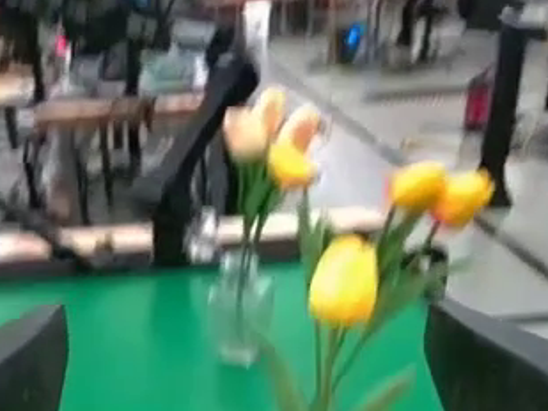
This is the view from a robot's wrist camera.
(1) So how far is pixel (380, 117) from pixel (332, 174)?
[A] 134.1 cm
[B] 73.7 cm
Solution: [A]
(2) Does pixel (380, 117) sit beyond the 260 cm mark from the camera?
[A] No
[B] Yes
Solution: [B]
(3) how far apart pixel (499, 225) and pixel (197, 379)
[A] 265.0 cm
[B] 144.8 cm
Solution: [A]
